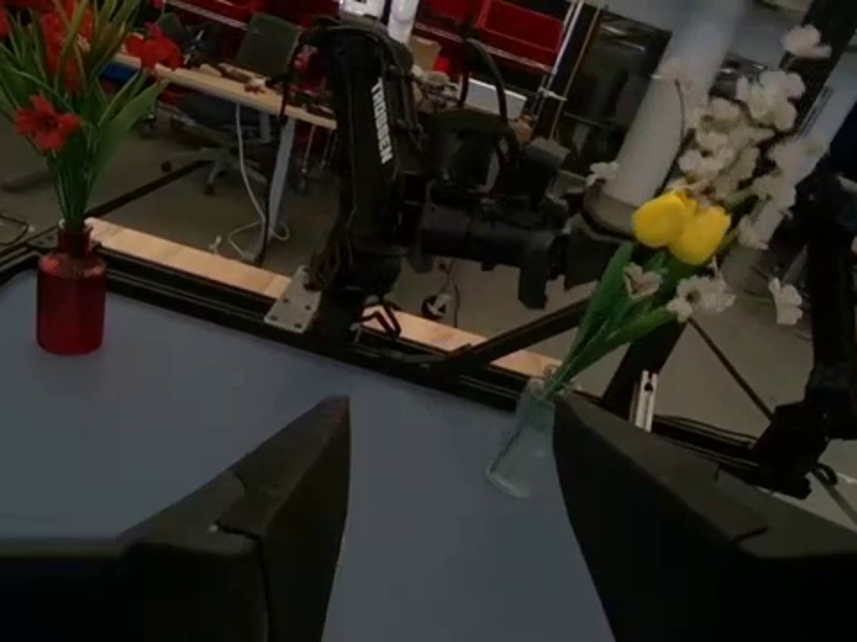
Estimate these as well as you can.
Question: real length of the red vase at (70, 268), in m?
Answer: 0.122 metres.

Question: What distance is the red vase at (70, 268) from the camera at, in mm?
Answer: 535 millimetres.

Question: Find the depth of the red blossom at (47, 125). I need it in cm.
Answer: 37.1 centimetres.

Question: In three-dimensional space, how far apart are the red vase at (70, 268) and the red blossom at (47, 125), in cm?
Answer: 19.8 centimetres.

